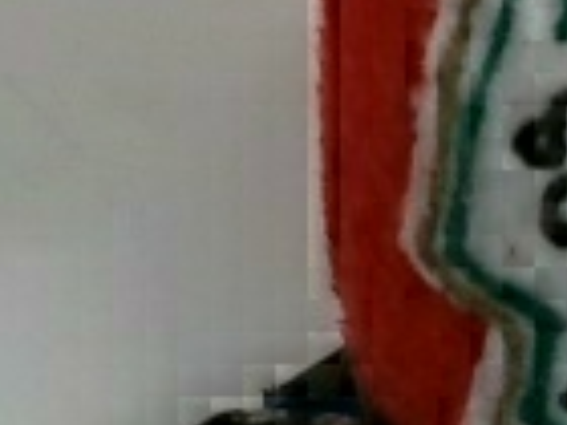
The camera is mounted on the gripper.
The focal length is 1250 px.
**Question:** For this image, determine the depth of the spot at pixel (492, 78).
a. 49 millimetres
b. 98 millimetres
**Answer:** b

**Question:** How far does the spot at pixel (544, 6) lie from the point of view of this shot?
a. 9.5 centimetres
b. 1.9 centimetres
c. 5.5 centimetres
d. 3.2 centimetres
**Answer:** a

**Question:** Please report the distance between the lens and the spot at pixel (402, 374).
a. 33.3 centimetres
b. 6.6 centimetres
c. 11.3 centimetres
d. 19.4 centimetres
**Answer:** c

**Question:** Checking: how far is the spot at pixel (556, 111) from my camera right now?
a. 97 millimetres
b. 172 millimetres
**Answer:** a

